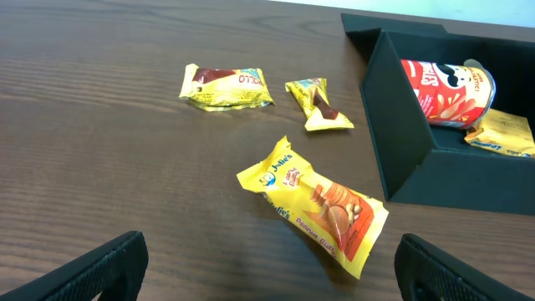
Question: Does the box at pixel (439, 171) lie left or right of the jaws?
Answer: right

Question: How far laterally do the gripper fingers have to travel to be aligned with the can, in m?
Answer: right by 0.186

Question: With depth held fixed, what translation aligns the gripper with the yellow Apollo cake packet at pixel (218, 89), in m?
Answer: left by 0.056; up by 0.002

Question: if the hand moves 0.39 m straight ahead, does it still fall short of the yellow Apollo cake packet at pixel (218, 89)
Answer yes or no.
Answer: No

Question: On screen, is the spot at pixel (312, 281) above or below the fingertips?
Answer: Below

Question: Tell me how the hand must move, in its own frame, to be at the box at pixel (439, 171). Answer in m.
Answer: right by 0.133; down by 0.035; forward by 0.111

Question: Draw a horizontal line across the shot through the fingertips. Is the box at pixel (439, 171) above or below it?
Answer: Above

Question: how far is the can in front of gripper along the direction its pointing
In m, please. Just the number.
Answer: 0.201

